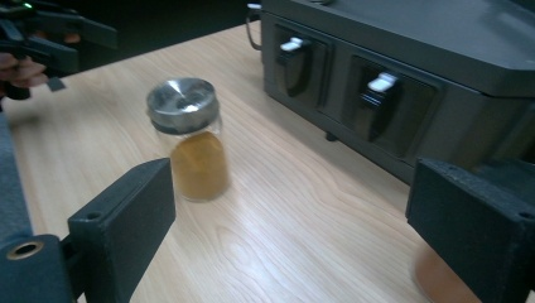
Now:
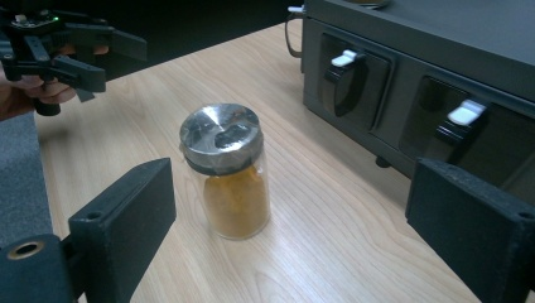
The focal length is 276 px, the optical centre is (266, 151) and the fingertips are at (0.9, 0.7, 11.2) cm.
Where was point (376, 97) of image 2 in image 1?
[320, 78]
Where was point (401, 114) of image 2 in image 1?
[340, 91]
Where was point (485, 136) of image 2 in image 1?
[402, 107]
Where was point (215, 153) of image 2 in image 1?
[176, 113]
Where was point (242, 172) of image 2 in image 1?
[201, 131]
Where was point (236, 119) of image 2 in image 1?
[195, 89]
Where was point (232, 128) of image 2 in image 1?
[192, 95]
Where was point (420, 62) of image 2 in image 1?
[349, 44]
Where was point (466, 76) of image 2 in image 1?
[383, 54]
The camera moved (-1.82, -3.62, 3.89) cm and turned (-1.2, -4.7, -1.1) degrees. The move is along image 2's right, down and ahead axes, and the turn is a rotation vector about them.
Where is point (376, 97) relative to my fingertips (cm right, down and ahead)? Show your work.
Match in image 1: (320, 78)
Lens distortion: small
Corrected for the turn = (320, 78) rotated by (1.2, 4.7, 1.1) degrees = (346, 72)
Shift in x = 346 - 376 = -30 px
Pixels from centre = 346 - 266 = 80 px
Depth = (focal length × move right - pixels from centre × move ahead) / shift = (276 × (-1.82) - 80 × 3.89) / (-30) = (-502.32 - 311.2) / (-30) = -813.52 / (-30) = 27.1 cm
Right of the camera = (x - centre x) × depth / focal length = (376 - 266) × 27.1 / 276 = 10.8 cm
Down from the camera = (y - centre y) × depth / focal length = (97 - 151) × 27.1 / 276 = -5.3 cm
From the fingertips = (right, down, depth) - fingertips = (10.8, -5.3, 27.1) - (0.9, 0.7, 11.2) = (9.9, -6.0, 15.9) cm
If I closed now, would that point be between the fingertips? no
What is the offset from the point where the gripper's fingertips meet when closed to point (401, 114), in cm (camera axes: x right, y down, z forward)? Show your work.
Match in image 1: (340, 91)
Lens distortion: small
Corrected for the turn = (340, 91) rotated by (1.2, 4.7, 1.1) degrees = (367, 85)
Shift in x = 367 - 401 = -34 px
Pixels from centre = 367 - 266 = 101 px
Depth = (focal length × move right - pixels from centre × move ahead) / shift = (276 × (-1.82) - 101 × 3.89) / (-34) = (-502.32 - 392.89) / (-34) = -895.21 / (-34) = 26.3 cm
Right of the camera ≈ 13.0 cm
Down from the camera ≈ -3.6 cm
From the fingertips = (right, down, depth) - fingertips = (13.0, -3.6, 26.3) - (0.9, 0.7, 11.2) = (12.1, -4.3, 15.1) cm
If I closed now, would that point be between the fingertips? no
